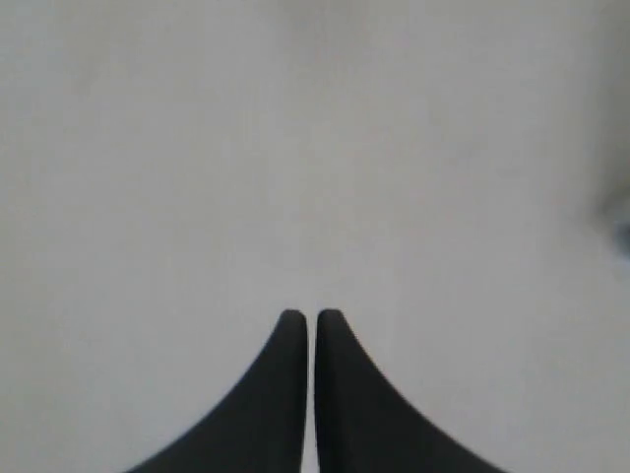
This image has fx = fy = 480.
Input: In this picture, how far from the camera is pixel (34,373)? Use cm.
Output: Somewhere near 15.8 cm.
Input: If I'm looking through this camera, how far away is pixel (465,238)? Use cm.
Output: Somewhere near 15.2 cm.
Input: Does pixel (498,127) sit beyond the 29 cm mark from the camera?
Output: nope
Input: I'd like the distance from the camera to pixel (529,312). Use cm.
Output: Depth: 16.1 cm.
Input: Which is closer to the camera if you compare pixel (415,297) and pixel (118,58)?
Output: Pixel (118,58) is nearer.
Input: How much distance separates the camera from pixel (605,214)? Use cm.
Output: The camera is 15.3 cm from pixel (605,214).
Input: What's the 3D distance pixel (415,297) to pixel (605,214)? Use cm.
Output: Somewhere around 6.4 cm.
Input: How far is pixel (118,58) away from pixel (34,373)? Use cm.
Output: ~10.4 cm
